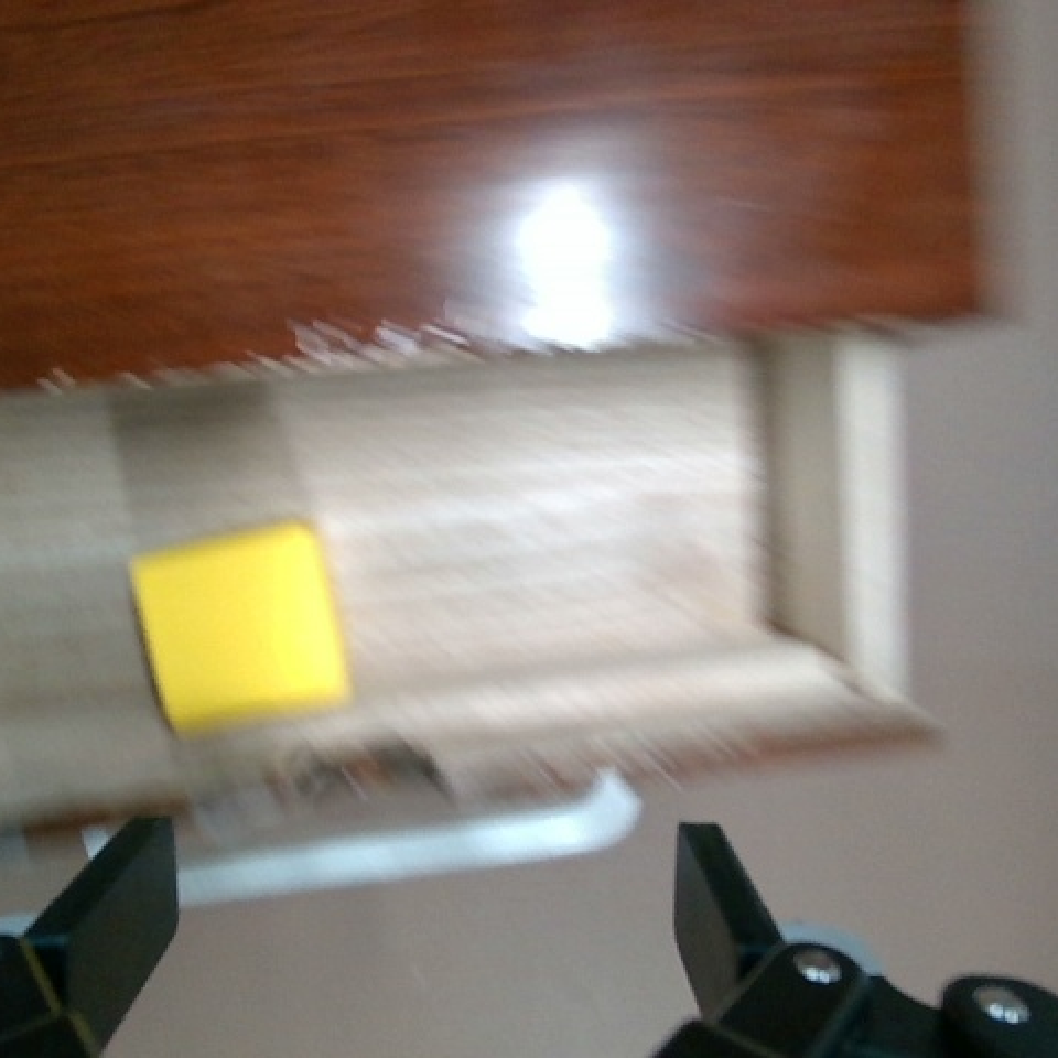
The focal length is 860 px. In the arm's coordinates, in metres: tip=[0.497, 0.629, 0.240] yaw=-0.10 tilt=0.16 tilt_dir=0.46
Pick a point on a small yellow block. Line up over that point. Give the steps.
Small yellow block: at (243, 638)
Going straight down, the gripper lands at: (406, 715)
Error right in the picture ≈ -0.051 m
Error up in the picture ≈ 0.025 m
Picture right, in the arm's axes = (cos(yaw), sin(yaw)) = (cos(-0.10), sin(-0.10)) = (0.995, -0.100)
Picture up, in the arm's axes = (-sin(yaw), cos(yaw)) = (0.100, 0.995)
Move = error right × picture right + error up × picture up = -0.051 × (0.995, -0.100) + 0.025 × (0.100, 0.995) = (-0.048, 0.030) m
Target = tip + move = (0.497, 0.629) + (-0.048, 0.030) = (0.449, 0.659) m
Distance to move = √((-0.048)² + 0.030²) = 0.057 m
Already lined up (within 0.02 m)? 0.057 ≥ 0.02, so no
